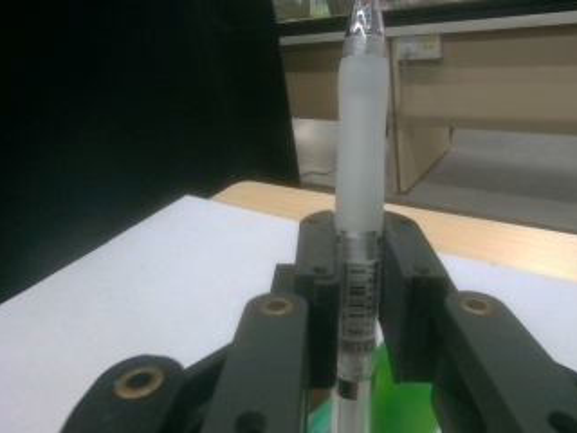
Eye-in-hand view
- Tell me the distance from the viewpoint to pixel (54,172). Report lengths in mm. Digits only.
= 766
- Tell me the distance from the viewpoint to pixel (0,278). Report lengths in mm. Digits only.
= 718
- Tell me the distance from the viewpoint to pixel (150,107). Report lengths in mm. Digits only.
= 910
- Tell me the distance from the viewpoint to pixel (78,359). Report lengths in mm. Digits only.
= 313
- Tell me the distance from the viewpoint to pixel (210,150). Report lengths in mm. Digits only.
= 1078
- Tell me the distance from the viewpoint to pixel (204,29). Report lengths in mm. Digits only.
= 996
